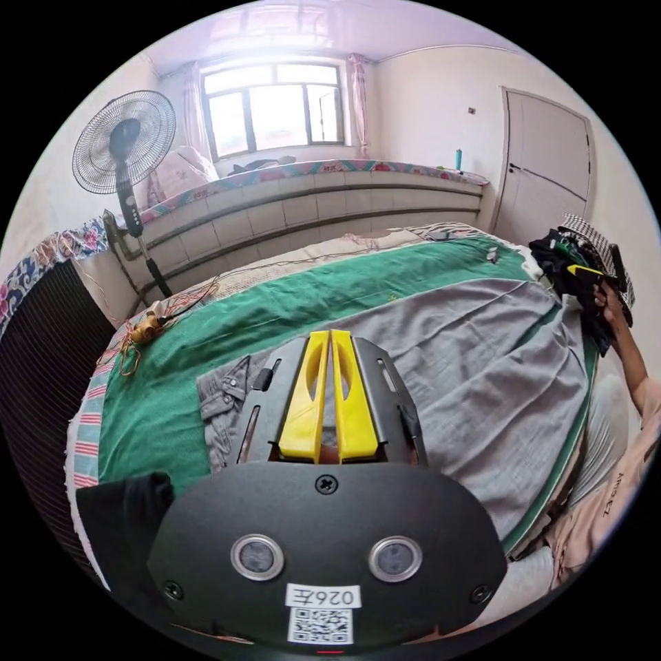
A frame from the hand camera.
The distance from the camera to the spot at pixel (435, 220) is 1706 millimetres.
The distance from the camera to the spot at pixel (498, 297) is 454 millimetres.
The distance from the camera to the spot at pixel (434, 211) is 1619 millimetres.
The distance from the camera to the spot at pixel (469, 253) is 659 millimetres.
The distance from the camera to the spot at pixel (308, 204) is 1178 millimetres.
The distance from the camera to the spot at pixel (160, 306) is 498 millimetres.
Measured point to point, the spot at pixel (160, 306) and the spot at pixel (498, 297) are 1081 millimetres apart.
The depth of the spot at pixel (192, 352) is 405 millimetres.
